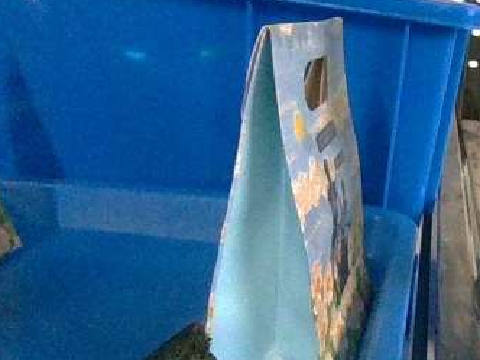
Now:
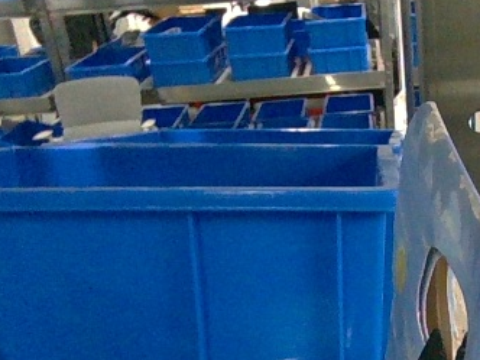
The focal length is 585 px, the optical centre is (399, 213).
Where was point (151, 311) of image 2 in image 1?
[197, 106]
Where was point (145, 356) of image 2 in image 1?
[187, 153]
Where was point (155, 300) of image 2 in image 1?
[203, 94]
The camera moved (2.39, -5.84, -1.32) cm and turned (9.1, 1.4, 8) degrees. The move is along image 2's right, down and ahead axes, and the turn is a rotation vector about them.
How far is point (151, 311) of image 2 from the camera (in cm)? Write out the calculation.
Same point in image 1: (197, 106)
Lens distortion: small
With the camera's turn undone = (197, 106) rotated by (-9.1, -1.4, -8) degrees = (177, 229)
Parallax in y = 229 - 311 = -82 px
Pixels from centre = 229 - 213 = 16 px
Depth = (focal length * move down - pixels from centre * move ahead) / parallax = (585 * (-5.84) - 16 * (-1.32)) / (-82) = (-3416.4 - (-21.12)) / (-82) = -3395.28 / (-82) = 41.4 cm
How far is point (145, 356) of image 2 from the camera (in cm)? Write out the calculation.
Same point in image 1: (187, 153)
Lens distortion: small
With the camera's turn undone = (187, 153) rotated by (-9.1, -1.4, -8) degrees = (171, 277)
Parallax in y = 277 - 356 = -79 px
Pixels from centre = 277 - 213 = 64 px
Depth = (focal length * move down - pixels from centre * move ahead) / parallax = (585 * (-5.84) - 64 * (-1.32)) / (-79) = (-3416.4 - (-84.48)) / (-79) = -3331.92 / (-79) = 42.2 cm
